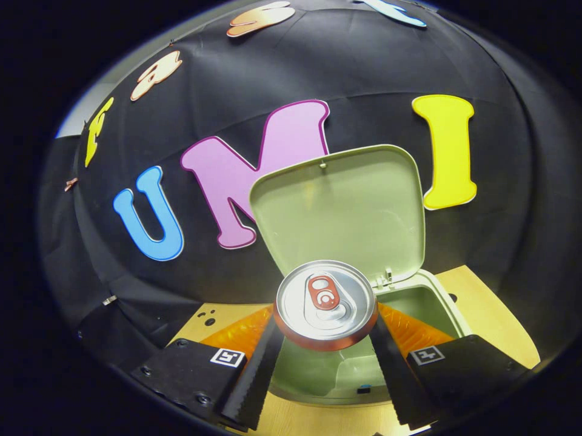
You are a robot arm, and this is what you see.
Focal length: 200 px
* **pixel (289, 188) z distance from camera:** 201 millimeters
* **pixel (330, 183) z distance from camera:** 189 millimeters
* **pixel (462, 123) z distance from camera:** 236 millimeters
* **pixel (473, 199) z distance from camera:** 309 millimeters
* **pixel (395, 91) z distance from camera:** 254 millimeters
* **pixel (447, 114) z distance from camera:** 240 millimeters
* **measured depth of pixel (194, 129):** 366 millimeters
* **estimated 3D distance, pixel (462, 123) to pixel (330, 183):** 362 millimeters
